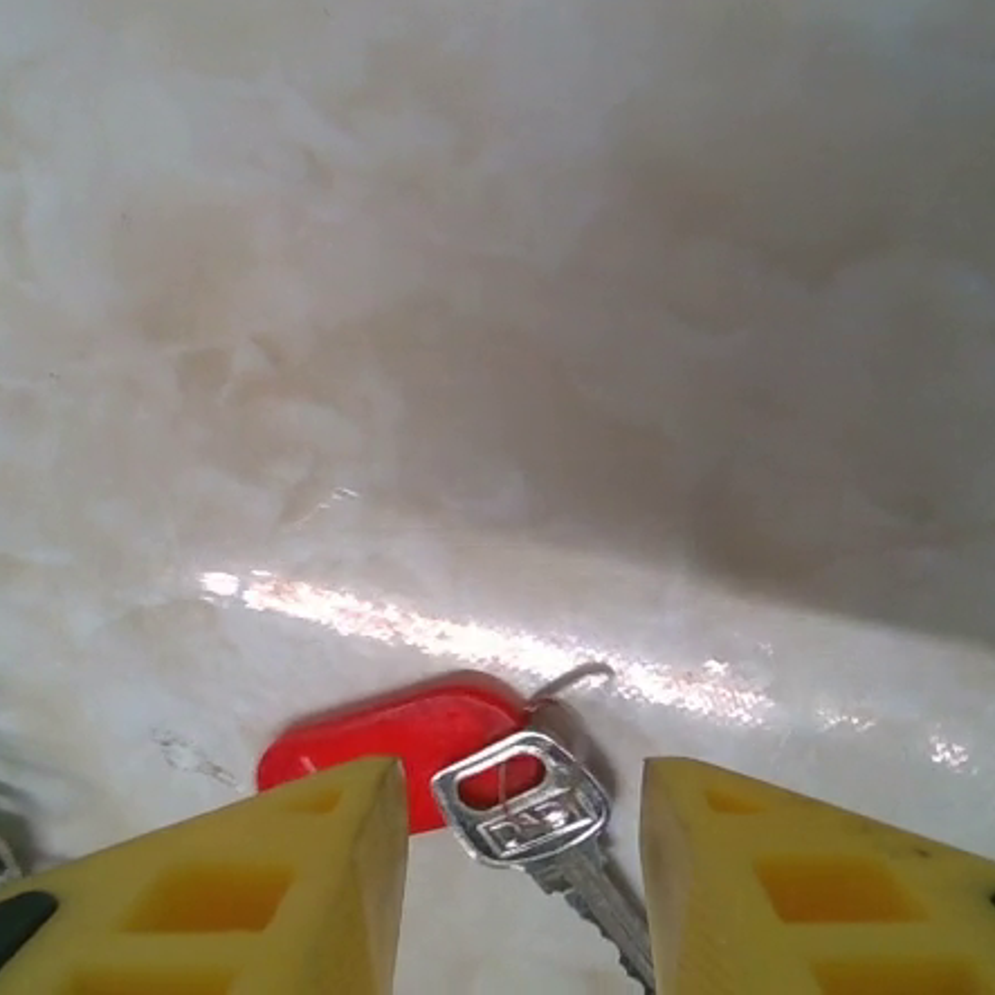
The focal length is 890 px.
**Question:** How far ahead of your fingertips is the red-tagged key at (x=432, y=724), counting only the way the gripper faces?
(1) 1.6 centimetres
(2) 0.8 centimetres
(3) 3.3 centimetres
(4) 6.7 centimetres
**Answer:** 3

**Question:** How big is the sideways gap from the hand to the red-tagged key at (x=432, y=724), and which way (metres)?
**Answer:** 0.013 metres to the left

